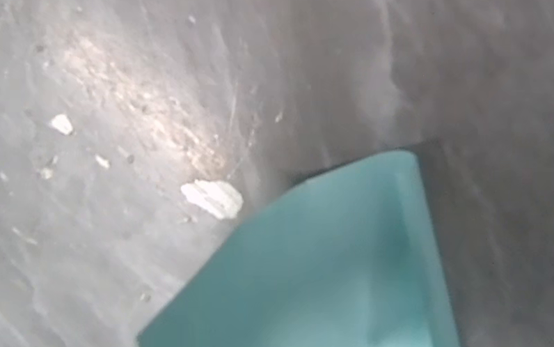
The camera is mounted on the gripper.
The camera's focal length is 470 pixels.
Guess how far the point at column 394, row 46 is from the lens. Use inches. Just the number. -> 3.4
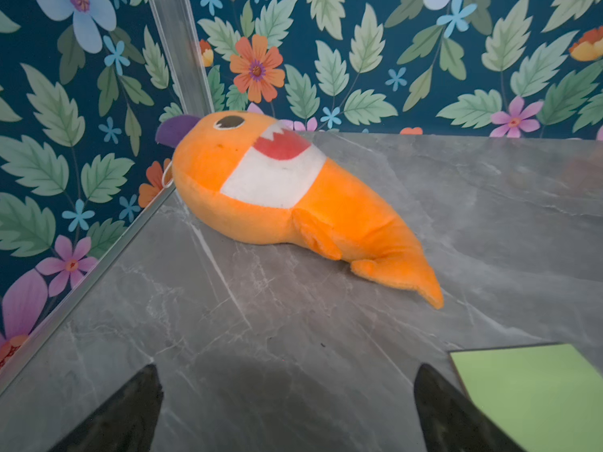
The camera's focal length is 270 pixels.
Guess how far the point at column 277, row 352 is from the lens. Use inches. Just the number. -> 7.2
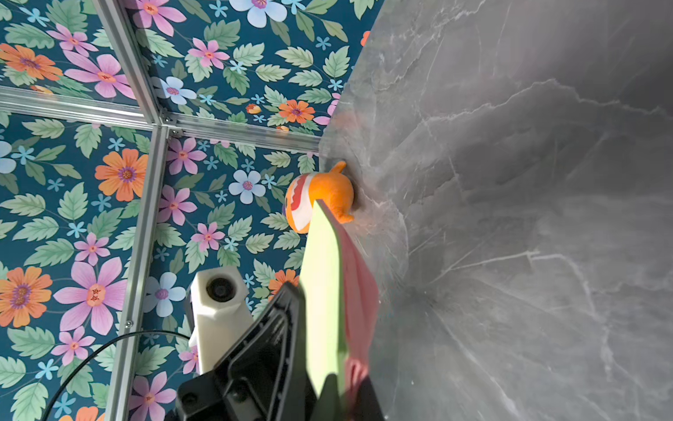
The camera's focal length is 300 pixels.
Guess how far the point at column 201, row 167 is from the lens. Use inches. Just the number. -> 29.5
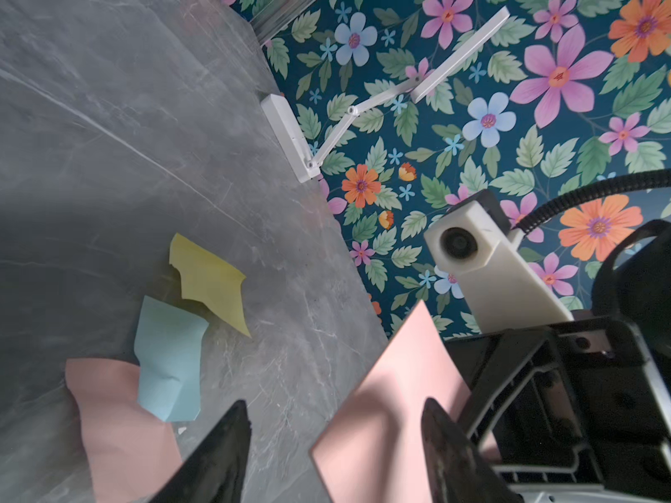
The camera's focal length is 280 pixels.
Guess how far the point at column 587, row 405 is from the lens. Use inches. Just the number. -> 4.6
